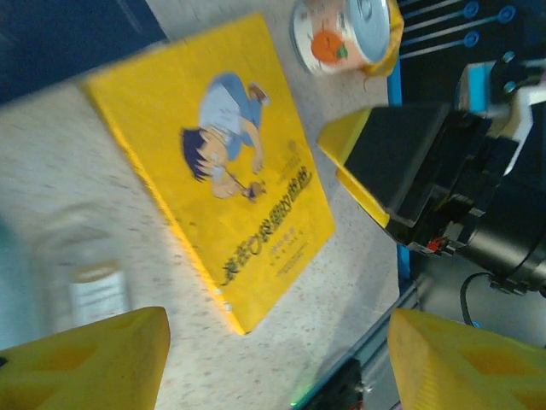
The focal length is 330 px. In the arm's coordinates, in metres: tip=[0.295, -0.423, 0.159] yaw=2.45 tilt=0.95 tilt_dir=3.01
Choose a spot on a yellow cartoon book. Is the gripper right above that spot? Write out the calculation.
Yellow cartoon book: at (222, 162)
Spot straight below the gripper: (91, 263)
Gap right in the image ≈ 0.085 m
Gap up in the image ≈ 0.060 m
Image right, in the arm's axes = (cos(yaw), sin(yaw)) = (cos(2.45), sin(2.45)) = (-0.770, 0.638)
Image up, in the arm's axes = (-sin(yaw), cos(yaw)) = (-0.638, -0.770)
Move = gap right × image right + gap up × image up = 0.085 × (-0.770, 0.638) + 0.060 × (-0.638, -0.770) = (-0.104, 0.008) m
Target = tip + move = (0.295, -0.423) + (-0.104, 0.008) = (0.191, -0.415) m
Distance to move = √((-0.104)² + 0.008²) = 0.104 m
Lined up (within 0.02 m)? 0.104 ≥ 0.02, so no
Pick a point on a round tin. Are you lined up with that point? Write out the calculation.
Round tin: at (341, 30)
Spot straight below the gripper: (91, 263)
Gap right in the image ≈ 0.178 m
Gap up in the image ≈ 0.176 m
Image right, in the arm's axes = (cos(yaw), sin(yaw)) = (cos(2.45), sin(2.45)) = (-0.770, 0.638)
Image up, in the arm's axes = (-sin(yaw), cos(yaw)) = (-0.638, -0.770)
Move = gap right × image right + gap up × image up = 0.178 × (-0.770, 0.638) + 0.176 × (-0.638, -0.770) = (-0.249, -0.022) m
Target = tip + move = (0.295, -0.423) + (-0.249, -0.022) = (0.046, -0.445) m
Distance to move = √((-0.249)² + (-0.022)²) = 0.250 m
Lined up (within 0.02 m)? 0.250 ≥ 0.02, so no
